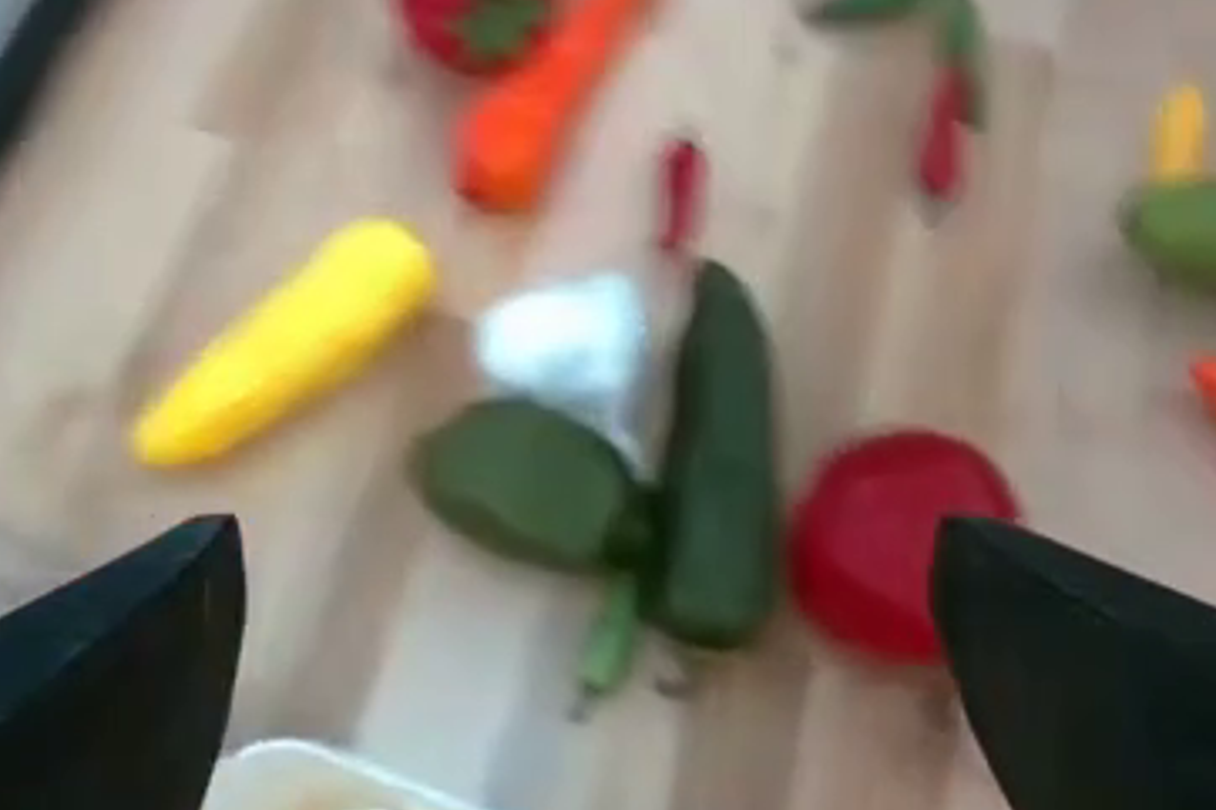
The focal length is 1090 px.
- The red tomato seen at column 915, row 475 stays where it is. Does the yellow squash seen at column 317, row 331 need to be moved left or right to reach it?
= right
- Is the 5cm finger gap too small to fit the yellow squash?
= no
- right or left: where does the red tomato seen at column 915, row 475 have to go to get to the smooth white plastic tray seen at column 300, row 801?
= left
- On screen, must the yellow squash move down or up to reach the red tomato seen at column 915, row 475?
= down
- Vertical direction only, in the image: which way is the yellow squash from the smooth white plastic tray seen at column 300, row 801, up or down?
= up
